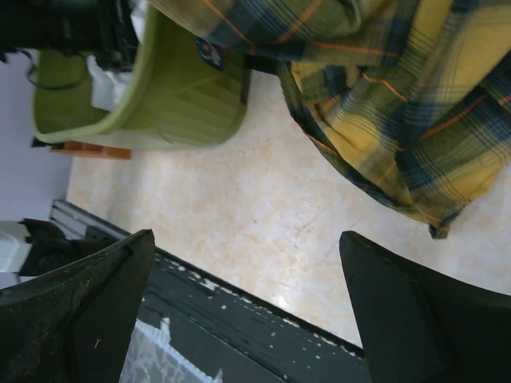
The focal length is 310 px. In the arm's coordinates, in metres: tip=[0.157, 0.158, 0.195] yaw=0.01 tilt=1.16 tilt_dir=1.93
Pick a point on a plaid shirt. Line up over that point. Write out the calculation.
Plaid shirt: at (396, 85)
Spot straight below the gripper: (371, 241)
Gap right in the picture ~ 0.040 m
Gap up in the picture ~ 0.129 m
Picture right, in the arm's axes = (cos(yaw), sin(yaw)) = (cos(0.01), sin(0.01)) = (1.000, 0.010)
Picture up, in the arm's axes = (-sin(yaw), cos(yaw)) = (-0.010, 1.000)
Move = gap right * picture right + gap up * picture up = 0.040 * (1.000, 0.010) + 0.129 * (-0.010, 1.000) = (0.039, 0.129) m
Target = tip + move = (0.157, 0.158) + (0.039, 0.129) = (0.196, 0.287) m
Length of the move = sqrt(0.039**2 + 0.129**2) = 0.135 m
Lined up before the move (within 0.02 m)? 0.135 >= 0.02, so no
